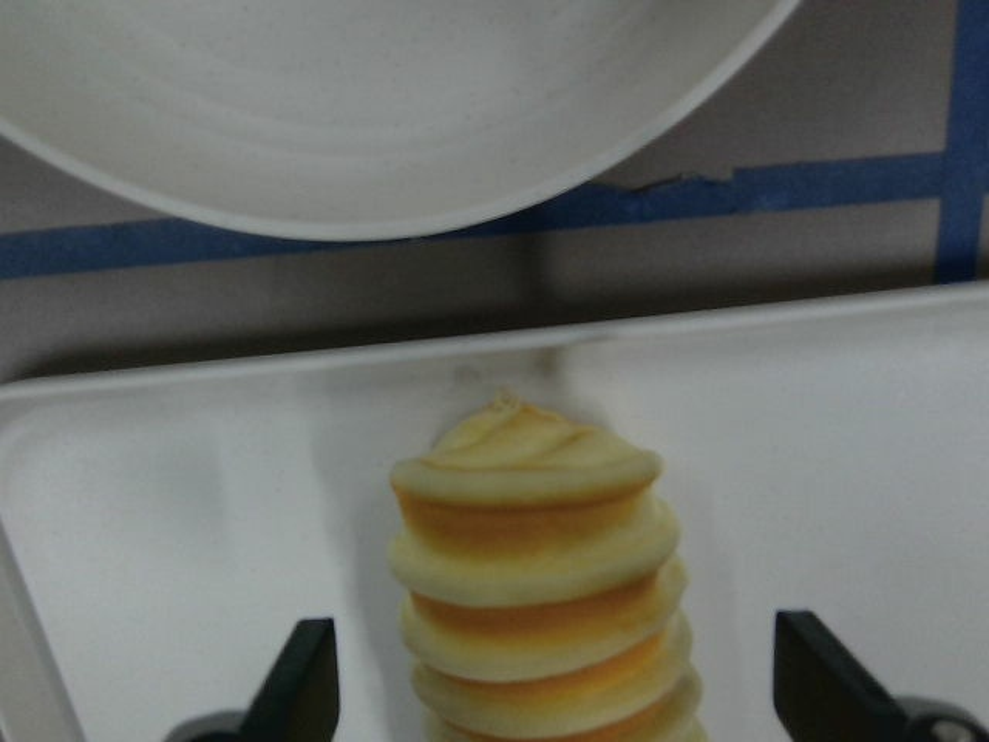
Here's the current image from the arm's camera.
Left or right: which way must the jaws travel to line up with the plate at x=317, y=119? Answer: Left, I think.
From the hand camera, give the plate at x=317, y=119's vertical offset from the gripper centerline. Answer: Jog 0.109 m up.
